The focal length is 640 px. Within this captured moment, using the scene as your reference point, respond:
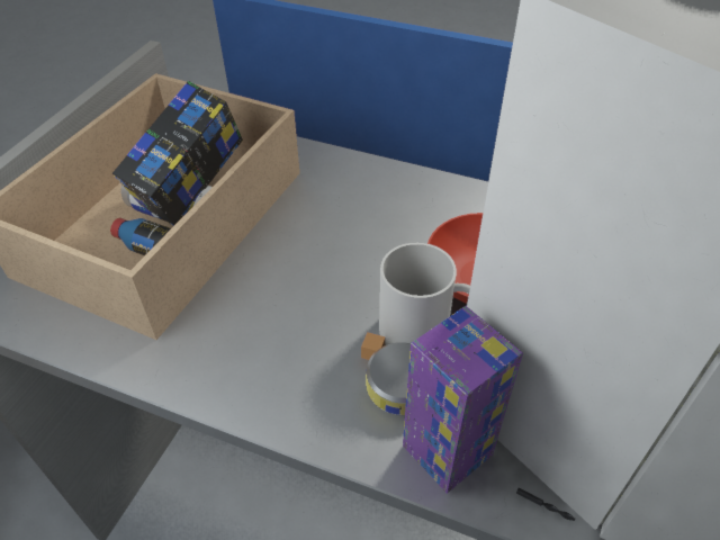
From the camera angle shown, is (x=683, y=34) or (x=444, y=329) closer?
(x=683, y=34)

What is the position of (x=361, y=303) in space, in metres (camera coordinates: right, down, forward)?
(0.002, 0.045, 0.868)

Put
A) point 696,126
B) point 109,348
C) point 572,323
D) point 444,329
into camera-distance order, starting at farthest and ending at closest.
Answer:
point 109,348 > point 444,329 > point 572,323 > point 696,126

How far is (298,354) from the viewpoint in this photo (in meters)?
0.811

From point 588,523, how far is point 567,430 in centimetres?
12.6

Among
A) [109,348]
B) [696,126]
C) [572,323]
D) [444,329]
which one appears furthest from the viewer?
[109,348]

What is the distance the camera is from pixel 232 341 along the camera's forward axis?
826 millimetres

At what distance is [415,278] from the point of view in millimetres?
826

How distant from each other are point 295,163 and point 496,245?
54.7cm

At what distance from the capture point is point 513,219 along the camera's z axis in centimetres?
52.7

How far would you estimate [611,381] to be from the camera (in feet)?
1.733

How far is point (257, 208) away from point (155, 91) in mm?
284

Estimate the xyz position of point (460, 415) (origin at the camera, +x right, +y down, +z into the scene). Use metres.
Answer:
(0.090, 0.130, 0.571)

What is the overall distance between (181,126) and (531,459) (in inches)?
23.40

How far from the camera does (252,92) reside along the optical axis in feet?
4.557

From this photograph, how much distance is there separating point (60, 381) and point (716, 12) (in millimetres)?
1093

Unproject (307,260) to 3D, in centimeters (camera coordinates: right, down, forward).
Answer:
(-7.5, -1.4, 92.4)

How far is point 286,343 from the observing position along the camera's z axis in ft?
2.700

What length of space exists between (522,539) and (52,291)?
669 millimetres

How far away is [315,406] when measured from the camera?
2.491 ft

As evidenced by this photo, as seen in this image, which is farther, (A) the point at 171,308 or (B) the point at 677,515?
(A) the point at 171,308

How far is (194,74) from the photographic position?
8.989ft

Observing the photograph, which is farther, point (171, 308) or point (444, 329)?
point (171, 308)
